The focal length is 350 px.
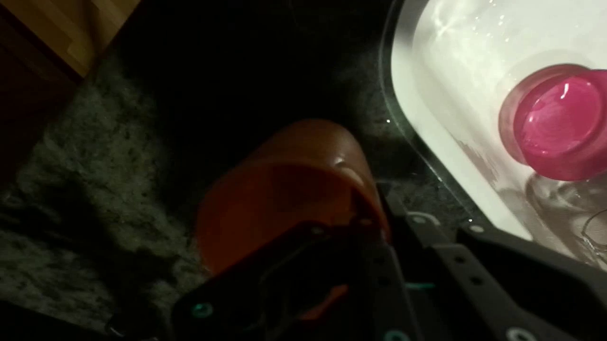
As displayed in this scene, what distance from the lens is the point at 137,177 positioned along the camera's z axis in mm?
249

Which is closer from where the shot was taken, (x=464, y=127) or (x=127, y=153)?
(x=127, y=153)

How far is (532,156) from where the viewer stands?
403 mm

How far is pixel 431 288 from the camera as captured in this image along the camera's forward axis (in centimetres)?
9.7

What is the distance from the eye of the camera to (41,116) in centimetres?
94.4

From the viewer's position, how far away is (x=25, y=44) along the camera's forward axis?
3.441 feet

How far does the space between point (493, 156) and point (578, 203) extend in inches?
5.00

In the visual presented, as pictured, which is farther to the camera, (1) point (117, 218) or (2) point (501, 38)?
(2) point (501, 38)

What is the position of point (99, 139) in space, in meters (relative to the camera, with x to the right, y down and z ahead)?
(-0.141, -0.022, 0.238)

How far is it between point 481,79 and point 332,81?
0.869ft

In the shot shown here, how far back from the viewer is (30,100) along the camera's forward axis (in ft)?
3.10

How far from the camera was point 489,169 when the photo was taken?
0.42 metres

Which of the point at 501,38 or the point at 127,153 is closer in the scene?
the point at 127,153

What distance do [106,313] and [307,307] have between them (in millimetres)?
291

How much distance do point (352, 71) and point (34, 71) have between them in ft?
3.85

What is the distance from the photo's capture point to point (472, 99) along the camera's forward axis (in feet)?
1.30

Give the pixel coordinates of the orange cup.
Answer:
(265, 204)

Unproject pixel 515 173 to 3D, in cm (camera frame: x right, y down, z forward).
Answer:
(25.3, 0.2, 42.0)
